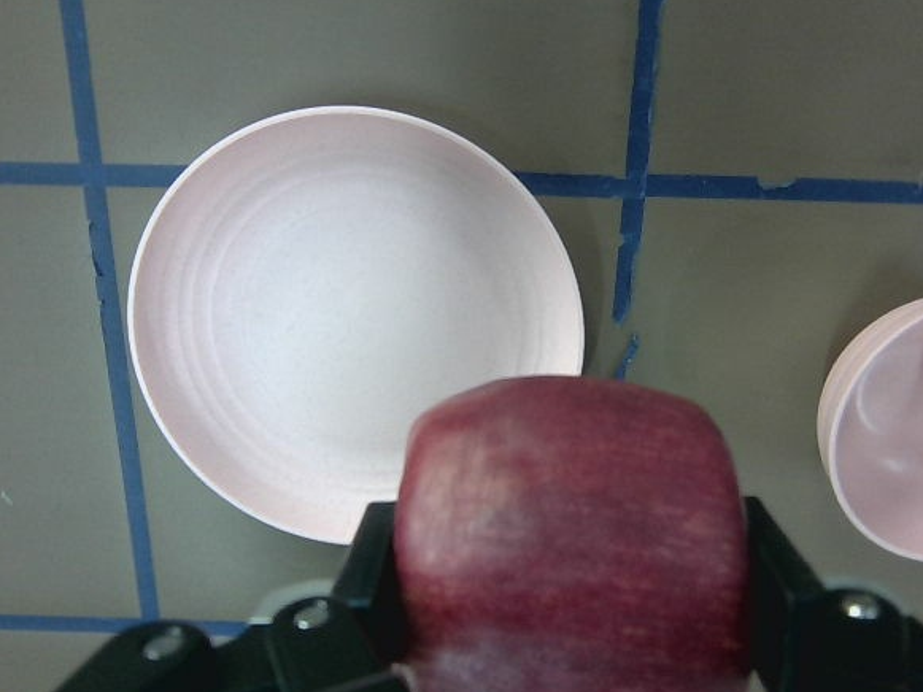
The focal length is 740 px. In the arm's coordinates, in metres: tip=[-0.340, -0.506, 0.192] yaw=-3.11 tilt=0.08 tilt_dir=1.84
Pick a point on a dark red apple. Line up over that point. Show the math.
Dark red apple: pixel (571, 534)
Where the gripper would land: (562, 536)
Gap right in the picture ≈ 0.000 m
Gap up in the picture ≈ 0.020 m
Picture right, in the arm's axes = (cos(yaw), sin(yaw)) = (cos(-3.11), sin(-3.11)) = (-1.000, -0.032)
Picture up, in the arm's axes = (-sin(yaw), cos(yaw)) = (0.032, -1.000)
Move = gap right × picture right + gap up × picture up = 0.000 × (-1.000, -0.032) + 0.020 × (0.032, -1.000) = (0.001, -0.020) m
Target = tip + move = (-0.340, -0.506) + (0.001, -0.020) = (-0.339, -0.526) m
Length of the move = √(0.001² + (-0.020)²) = 0.02002 m
Lined up before the move (within 0.02 m)? 0.02002 ≥ 0.02, so no
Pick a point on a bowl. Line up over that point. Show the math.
Bowl: pixel (345, 267)
Where the gripper would land: (562, 536)
Gap right in the picture ≈ -0.084 m
Gap up in the picture ≈ 0.028 m
Picture right, in the arm's axes = (cos(yaw), sin(yaw)) = (cos(-3.11), sin(-3.11)) = (-1.000, -0.032)
Picture up, in the arm's axes = (-sin(yaw), cos(yaw)) = (0.032, -1.000)
Move = gap right × picture right + gap up × picture up = -0.084 × (-1.000, -0.032) + 0.028 × (0.032, -1.000) = (0.085, -0.025) m
Target = tip + move = (-0.340, -0.506) + (0.085, -0.025) = (-0.255, -0.531) m
Length of the move = √(0.085² + (-0.025)²) = 0.089 m
Lined up before the move (within 0.02 m)? 0.089 ≥ 0.02, so no
